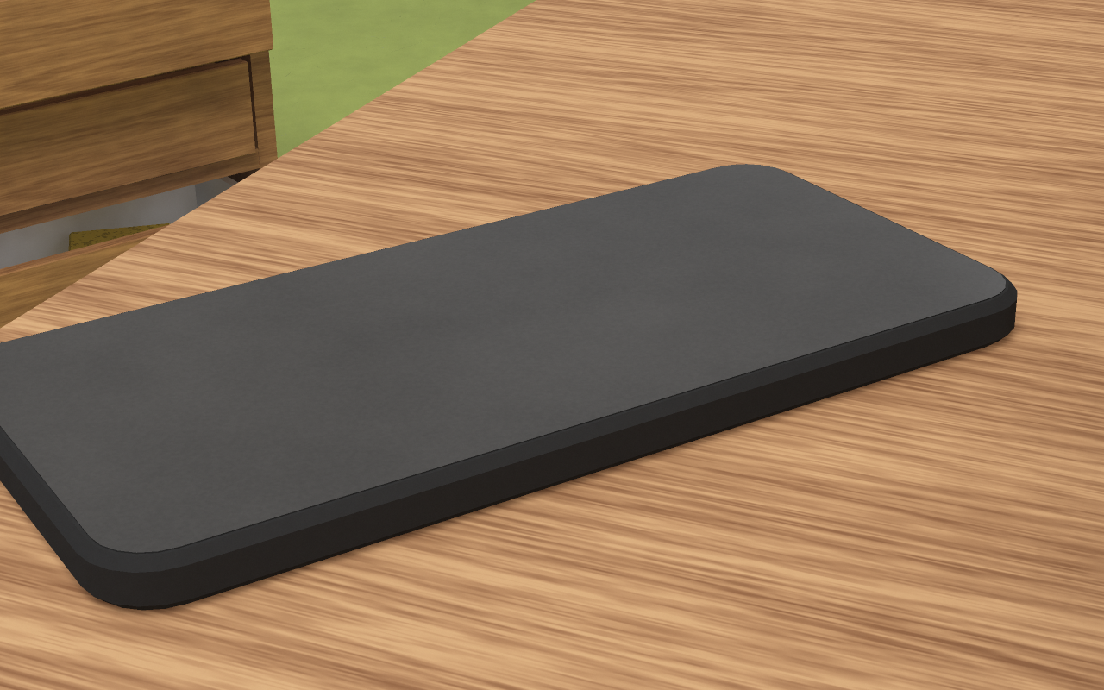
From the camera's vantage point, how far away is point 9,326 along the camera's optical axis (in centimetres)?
33.2

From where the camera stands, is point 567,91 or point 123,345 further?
point 567,91

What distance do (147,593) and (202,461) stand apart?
26 millimetres

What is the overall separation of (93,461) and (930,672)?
115 millimetres

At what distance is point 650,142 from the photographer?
0.408 m

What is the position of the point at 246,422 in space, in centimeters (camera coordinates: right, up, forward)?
(-4.3, -1.1, 28.2)

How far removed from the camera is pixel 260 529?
0.840 feet

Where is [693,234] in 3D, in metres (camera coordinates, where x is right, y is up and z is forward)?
(0.024, 0.019, 0.341)

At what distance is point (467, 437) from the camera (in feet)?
0.907

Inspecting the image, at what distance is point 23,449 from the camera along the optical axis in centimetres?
27.6

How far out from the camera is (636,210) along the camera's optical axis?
35.2cm

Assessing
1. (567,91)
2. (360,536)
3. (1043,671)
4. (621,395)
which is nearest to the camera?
(1043,671)

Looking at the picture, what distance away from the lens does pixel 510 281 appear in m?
0.325

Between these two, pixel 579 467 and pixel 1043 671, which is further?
pixel 579 467

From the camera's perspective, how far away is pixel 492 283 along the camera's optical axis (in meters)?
0.324

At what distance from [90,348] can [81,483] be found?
0.043 meters

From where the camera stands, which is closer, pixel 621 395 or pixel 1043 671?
pixel 1043 671

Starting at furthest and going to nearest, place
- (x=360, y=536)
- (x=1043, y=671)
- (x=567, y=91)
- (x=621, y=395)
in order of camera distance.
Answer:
1. (x=567, y=91)
2. (x=621, y=395)
3. (x=360, y=536)
4. (x=1043, y=671)

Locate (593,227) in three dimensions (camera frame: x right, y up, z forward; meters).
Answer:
(0.007, 0.020, 0.345)

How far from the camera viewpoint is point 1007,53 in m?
0.457

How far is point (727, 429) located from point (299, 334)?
6.8 centimetres

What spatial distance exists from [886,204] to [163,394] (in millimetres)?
149

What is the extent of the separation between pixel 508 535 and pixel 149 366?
6.6 centimetres
